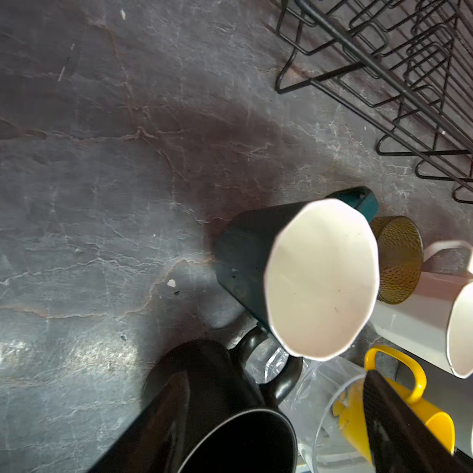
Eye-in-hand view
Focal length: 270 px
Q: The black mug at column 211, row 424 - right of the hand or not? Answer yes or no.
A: no
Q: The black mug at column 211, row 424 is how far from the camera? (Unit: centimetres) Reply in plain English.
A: The black mug at column 211, row 424 sits about 14.0 centimetres away.
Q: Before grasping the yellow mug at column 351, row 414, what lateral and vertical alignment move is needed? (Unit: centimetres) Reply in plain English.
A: Just 7.5 centimetres to the right and 17.3 centimetres down.
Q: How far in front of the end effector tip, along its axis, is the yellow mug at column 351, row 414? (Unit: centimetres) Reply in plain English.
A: 9.5 centimetres.
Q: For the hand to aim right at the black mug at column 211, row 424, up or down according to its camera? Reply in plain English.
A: Down, in the camera frame.
